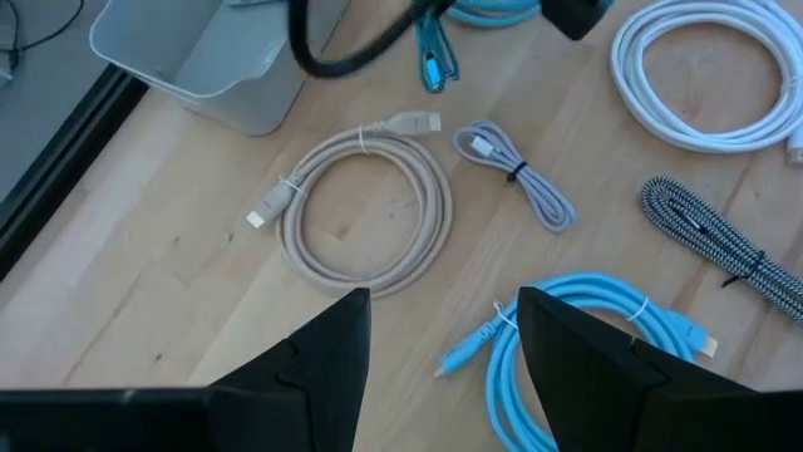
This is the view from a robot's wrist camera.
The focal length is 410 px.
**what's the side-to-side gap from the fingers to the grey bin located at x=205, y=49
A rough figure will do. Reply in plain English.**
That's 206 mm left.

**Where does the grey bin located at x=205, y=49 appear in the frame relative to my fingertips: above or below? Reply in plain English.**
In the frame, the grey bin located at x=205, y=49 is above the fingertips.

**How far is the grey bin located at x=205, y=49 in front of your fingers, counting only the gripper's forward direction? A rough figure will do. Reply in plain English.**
Approximately 332 mm.

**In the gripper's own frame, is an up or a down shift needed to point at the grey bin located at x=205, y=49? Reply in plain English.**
Shift up.

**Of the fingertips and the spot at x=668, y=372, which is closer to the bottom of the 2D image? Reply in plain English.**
The spot at x=668, y=372 is closer to the bottom edge than the fingertips.

